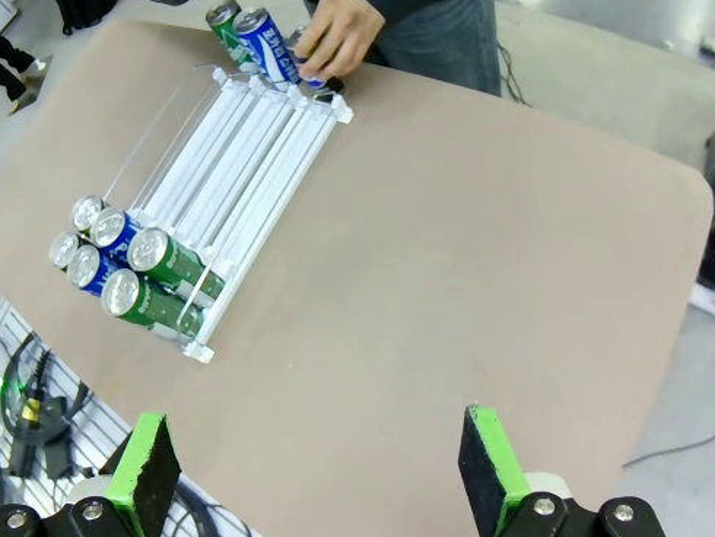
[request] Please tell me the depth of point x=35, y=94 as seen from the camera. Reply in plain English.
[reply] The depth is 2518 mm.
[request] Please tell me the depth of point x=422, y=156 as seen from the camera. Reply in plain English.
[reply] The depth is 639 mm.
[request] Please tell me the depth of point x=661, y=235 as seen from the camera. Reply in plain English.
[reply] The depth is 522 mm.
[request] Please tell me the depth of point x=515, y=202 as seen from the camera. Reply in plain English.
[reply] The depth is 584 mm.
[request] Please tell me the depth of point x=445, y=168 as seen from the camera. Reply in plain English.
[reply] The depth is 625 mm.
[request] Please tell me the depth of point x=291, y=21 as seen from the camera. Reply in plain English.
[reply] The depth is 2082 mm.
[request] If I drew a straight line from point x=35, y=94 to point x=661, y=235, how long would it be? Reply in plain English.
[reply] My estimate is 3092 mm.
